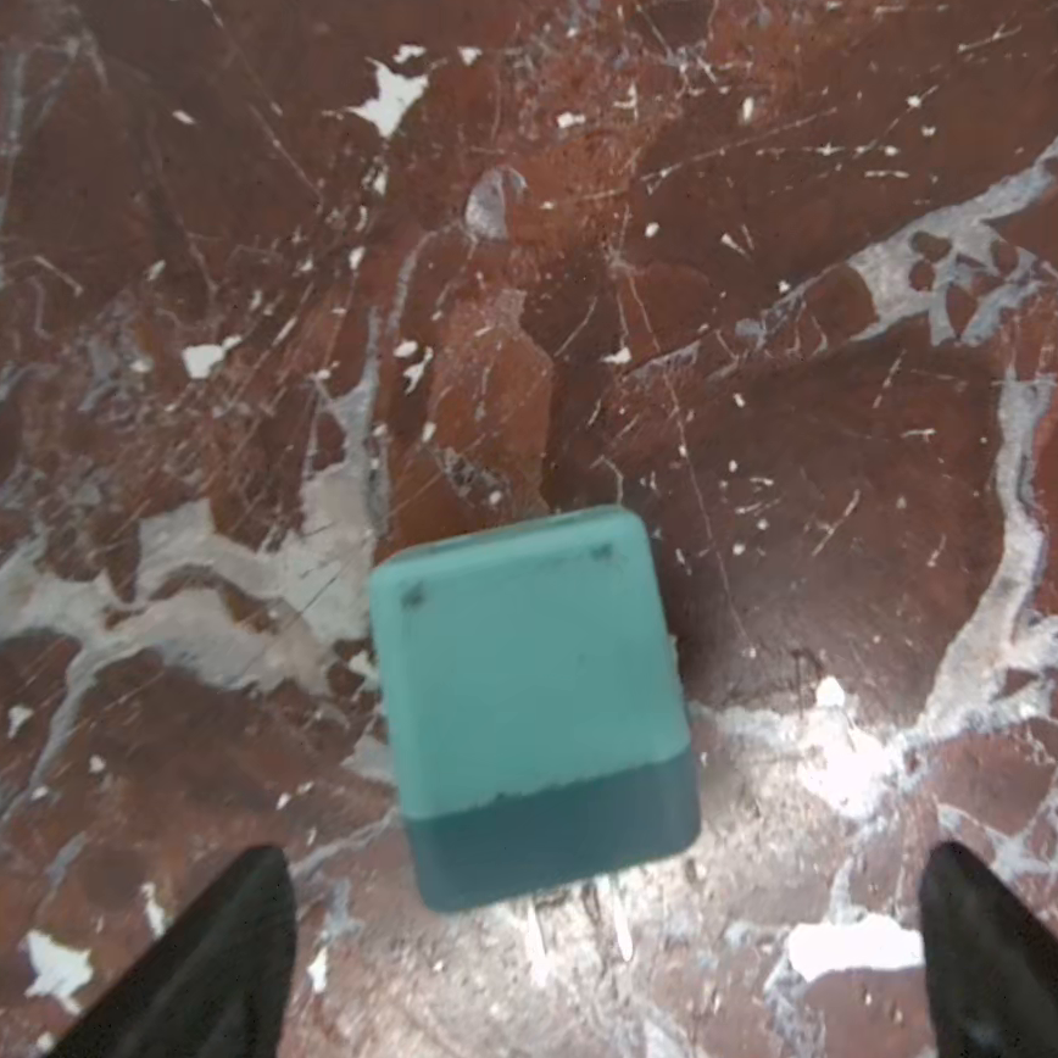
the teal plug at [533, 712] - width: 4.0 cm.
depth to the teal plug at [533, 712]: 11.1 cm.
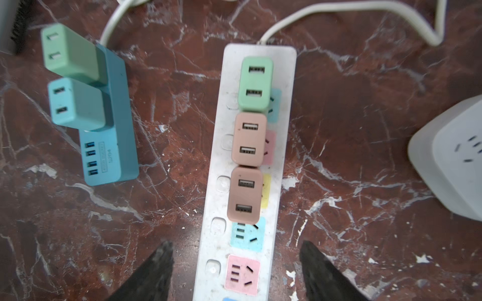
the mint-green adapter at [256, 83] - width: 2.6 cm.
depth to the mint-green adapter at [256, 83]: 13.5 cm.
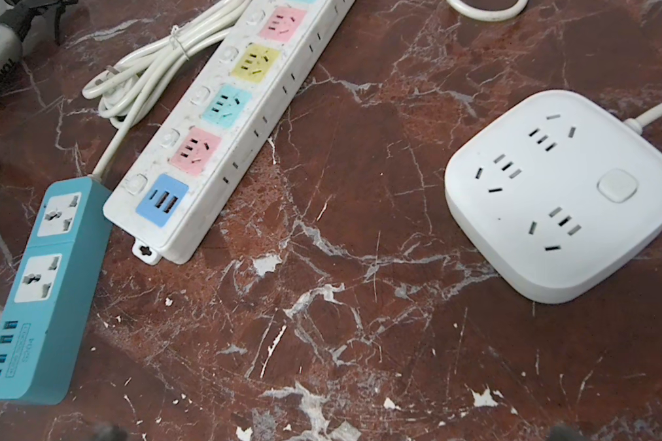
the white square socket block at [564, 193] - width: 10.4 cm.
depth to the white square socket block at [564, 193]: 23.8 cm.
